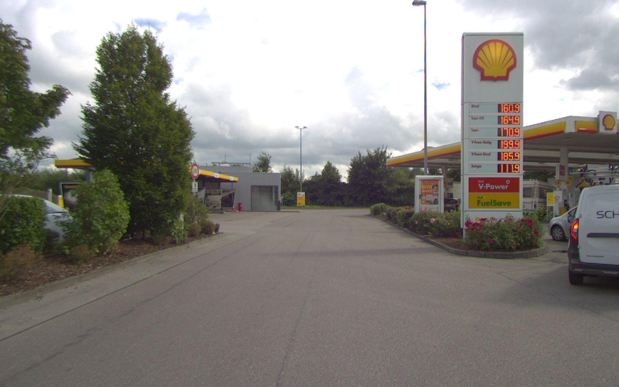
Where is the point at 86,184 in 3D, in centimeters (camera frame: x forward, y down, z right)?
(797, -18, -456)

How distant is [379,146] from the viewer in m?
64.0

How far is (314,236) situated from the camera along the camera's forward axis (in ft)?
50.7

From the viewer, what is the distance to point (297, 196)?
5932cm

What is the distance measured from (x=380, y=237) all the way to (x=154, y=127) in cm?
939

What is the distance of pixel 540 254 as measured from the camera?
431 inches

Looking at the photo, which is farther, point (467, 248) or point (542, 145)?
point (542, 145)

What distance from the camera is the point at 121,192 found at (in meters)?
8.70

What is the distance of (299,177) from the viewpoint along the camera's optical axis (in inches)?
2621

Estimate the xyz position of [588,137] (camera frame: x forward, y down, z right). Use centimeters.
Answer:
(2340, -334, 1729)

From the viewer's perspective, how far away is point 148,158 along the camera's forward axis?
10065 millimetres

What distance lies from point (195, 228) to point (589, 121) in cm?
2061

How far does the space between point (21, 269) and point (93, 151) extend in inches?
181

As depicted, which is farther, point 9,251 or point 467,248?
point 467,248

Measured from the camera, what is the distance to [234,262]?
8834 millimetres

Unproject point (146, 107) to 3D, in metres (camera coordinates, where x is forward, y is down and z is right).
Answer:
(9.92, -2.10, -4.14)

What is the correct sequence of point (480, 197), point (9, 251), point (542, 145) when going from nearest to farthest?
point (9, 251)
point (480, 197)
point (542, 145)

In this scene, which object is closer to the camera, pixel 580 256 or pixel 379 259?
pixel 580 256

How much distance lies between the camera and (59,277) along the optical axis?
6490mm

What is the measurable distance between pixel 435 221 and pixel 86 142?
474 inches

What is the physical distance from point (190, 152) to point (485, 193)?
9.78 meters

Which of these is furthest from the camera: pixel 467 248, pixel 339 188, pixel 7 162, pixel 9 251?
pixel 339 188

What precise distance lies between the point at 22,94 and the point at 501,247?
43.7 ft
